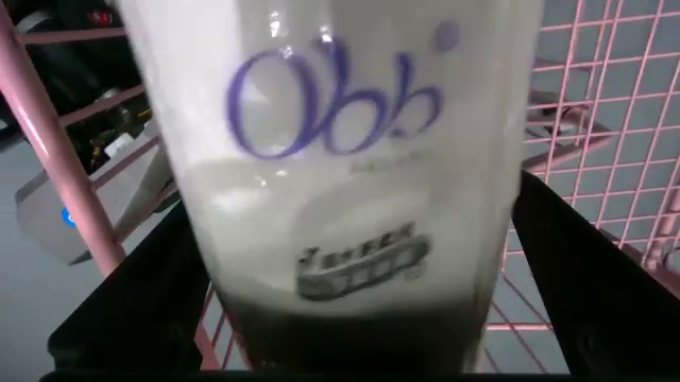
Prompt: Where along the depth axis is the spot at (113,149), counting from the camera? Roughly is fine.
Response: Roughly 27 in from the viewpoint.

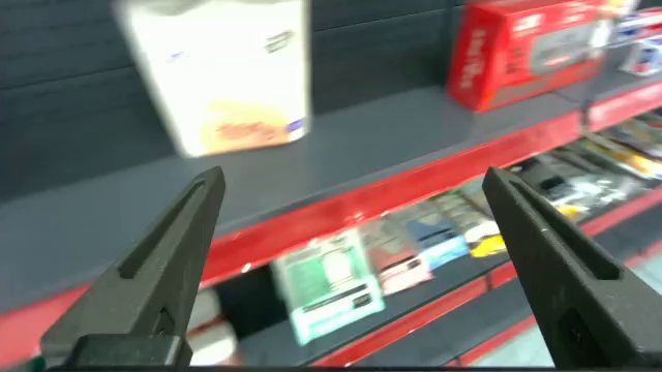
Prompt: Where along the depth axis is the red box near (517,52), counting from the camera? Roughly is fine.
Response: Roughly 16 in from the viewpoint.

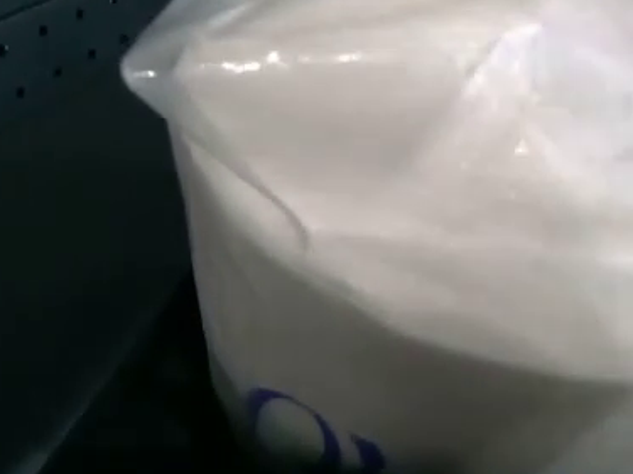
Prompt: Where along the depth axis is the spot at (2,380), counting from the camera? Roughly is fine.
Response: Roughly 9 in from the viewpoint.

